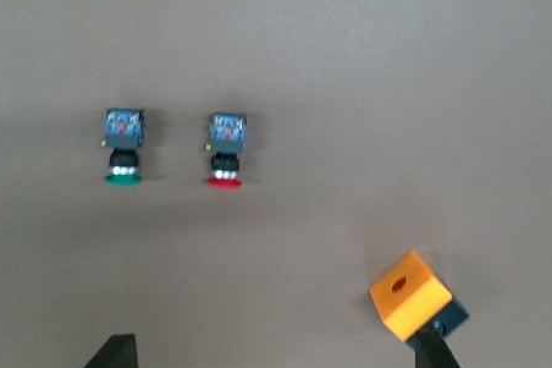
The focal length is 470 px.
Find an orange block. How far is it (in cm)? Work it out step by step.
Pixel: (409, 294)
Edges: (382, 319), (434, 273)
Apparent span = √((434 - 382)² + (319 - 273)²) = 69 px
Physical span ≈ 7.4 cm
Distance from the camera = focal length · physical span / apparent span = 470 · 7.4 / 69 = 50.4 cm
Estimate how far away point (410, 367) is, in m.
0.594
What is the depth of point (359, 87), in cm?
51.2
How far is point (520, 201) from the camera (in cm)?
55.4
